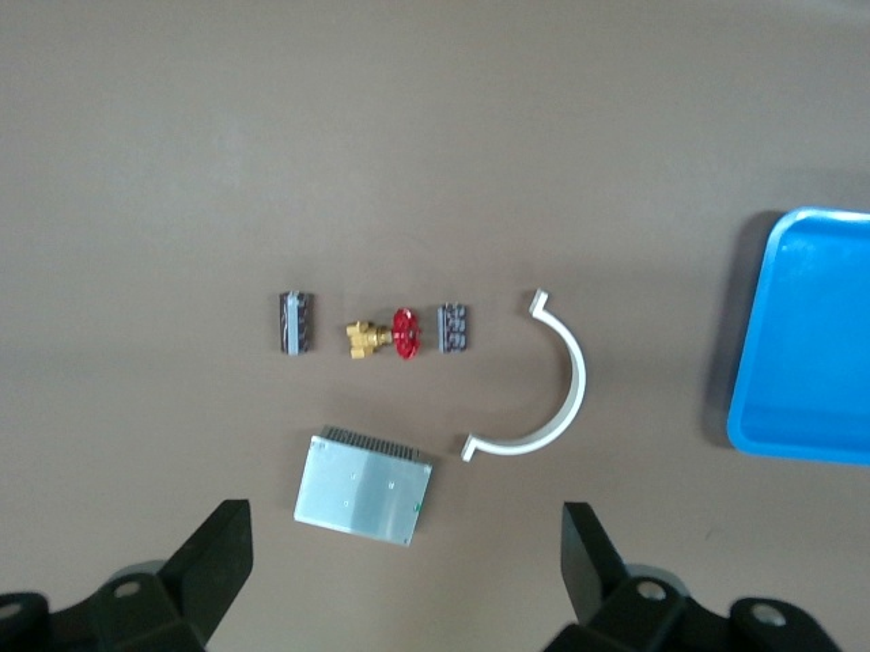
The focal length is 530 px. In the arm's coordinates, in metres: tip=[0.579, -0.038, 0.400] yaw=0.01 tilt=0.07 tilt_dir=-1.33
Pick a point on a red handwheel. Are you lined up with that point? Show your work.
Red handwheel: pixel (405, 329)
Going straight down, the gripper lands at: (423, 330)
Gap right in the picture ≈ -0.017 m
Gap up in the picture ≈ 0.007 m
Picture right, in the arm's axes = (cos(yaw), sin(yaw)) = (cos(0.01), sin(0.01)) = (1.000, 0.010)
Picture up, in the arm's axes = (-sin(yaw), cos(yaw)) = (-0.010, 1.000)
Move = gap right × picture right + gap up × picture up = -0.017 × (1.000, 0.010) + 0.007 × (-0.010, 1.000) = (-0.017, 0.007) m
New position = tip + move = (0.579, -0.038) + (-0.017, 0.007) = (0.562, -0.031) m
Distance to move = √((-0.017)² + 0.007²) = 0.018 m
Lined up (within 0.02 m)? 0.018 < 0.02, so yes
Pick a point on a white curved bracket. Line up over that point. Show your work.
White curved bracket: pixel (548, 433)
Going straight down, the gripper lands at: (423, 330)
Gap right in the picture ≈ 0.131 m
Gap up in the picture ≈ -0.112 m
Picture right, in the arm's axes = (cos(yaw), sin(yaw)) = (cos(0.01), sin(0.01)) = (1.000, 0.010)
Picture up, in the arm's axes = (-sin(yaw), cos(yaw)) = (-0.010, 1.000)
Move = gap right × picture right + gap up × picture up = 0.131 × (1.000, 0.010) + (-0.112) × (-0.010, 1.000) = (0.132, -0.111) m
New position = tip + move = (0.579, -0.038) + (0.132, -0.111) = (0.711, -0.149) m
Distance to move = √(0.132² + (-0.111)²) = 0.172 m
Lined up already (within 0.02 m)? 0.172 ≥ 0.02, so no
